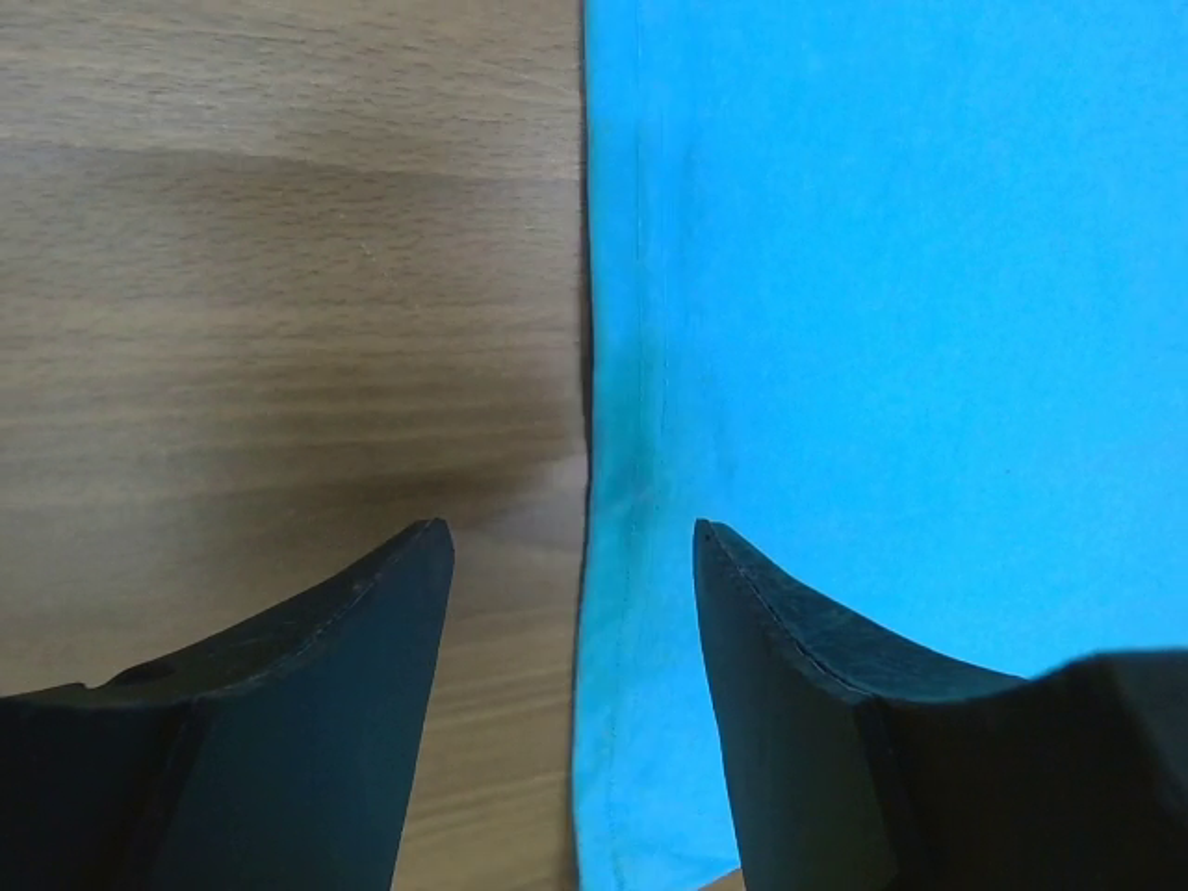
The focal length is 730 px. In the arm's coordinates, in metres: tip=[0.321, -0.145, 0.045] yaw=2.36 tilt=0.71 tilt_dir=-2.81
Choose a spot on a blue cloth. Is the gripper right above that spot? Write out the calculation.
Blue cloth: at (888, 227)
Going straight down, the gripper lands at: (529, 492)
Error right in the picture ≈ 0.096 m
Error up in the picture ≈ 0.063 m
Picture right, in the arm's axes = (cos(yaw), sin(yaw)) = (cos(2.36), sin(2.36)) = (-0.710, 0.704)
Picture up, in the arm's axes = (-sin(yaw), cos(yaw)) = (-0.704, -0.710)
Move = error right * picture right + error up * picture up = 0.096 * (-0.710, 0.704) + 0.063 * (-0.704, -0.710) = (-0.113, 0.023) m
New position = tip + move = (0.321, -0.145) + (-0.113, 0.023) = (0.208, -0.122) m
Distance to move = sqrt((-0.113)^2 + 0.023^2) = 0.115 m
Lined up (within 0.02 m)? 0.115 >= 0.02, so no
